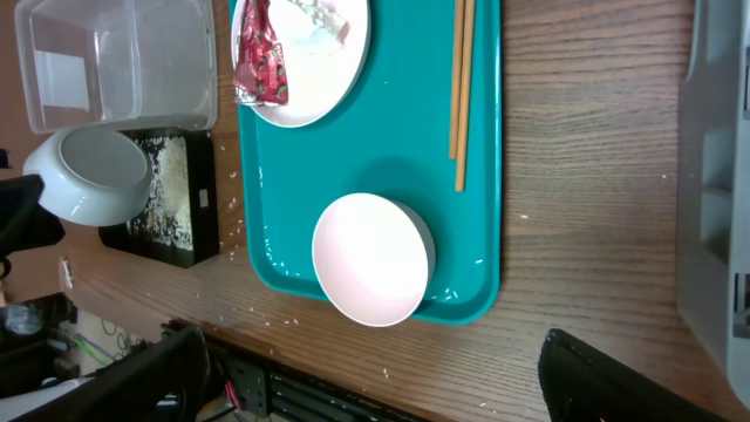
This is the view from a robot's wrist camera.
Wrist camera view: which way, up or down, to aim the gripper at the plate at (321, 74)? Up
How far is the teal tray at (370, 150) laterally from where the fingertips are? Left by 0.3 centimetres
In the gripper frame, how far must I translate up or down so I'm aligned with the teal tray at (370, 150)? Down by 3.2 centimetres
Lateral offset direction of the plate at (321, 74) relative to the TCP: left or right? Left
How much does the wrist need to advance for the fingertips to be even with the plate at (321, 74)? Approx. 33.9 centimetres
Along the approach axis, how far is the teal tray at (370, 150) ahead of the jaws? Approx. 29.2 centimetres
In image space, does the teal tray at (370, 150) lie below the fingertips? No
